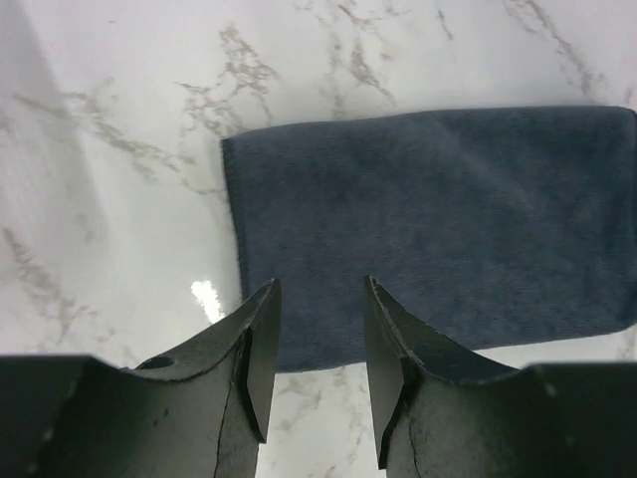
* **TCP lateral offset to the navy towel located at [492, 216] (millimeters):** 123 right
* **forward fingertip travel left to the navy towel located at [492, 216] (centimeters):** 11.2
